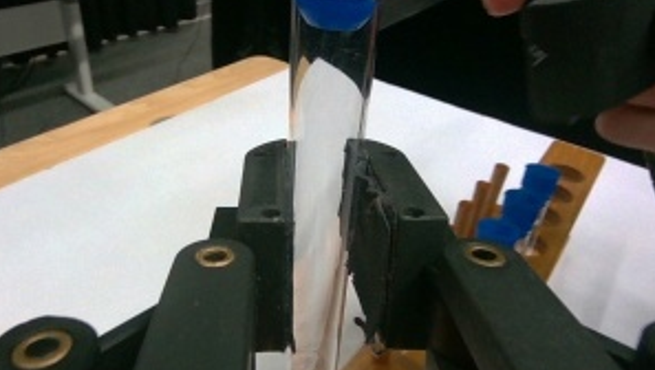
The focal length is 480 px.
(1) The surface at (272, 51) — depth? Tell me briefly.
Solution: 1.463 meters.
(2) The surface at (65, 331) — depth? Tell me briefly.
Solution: 0.058 meters.
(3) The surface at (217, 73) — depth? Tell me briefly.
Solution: 0.669 meters.
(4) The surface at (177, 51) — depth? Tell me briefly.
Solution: 2.363 meters.
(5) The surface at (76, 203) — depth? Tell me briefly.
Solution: 0.376 meters.
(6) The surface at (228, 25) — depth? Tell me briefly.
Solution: 1.540 meters.
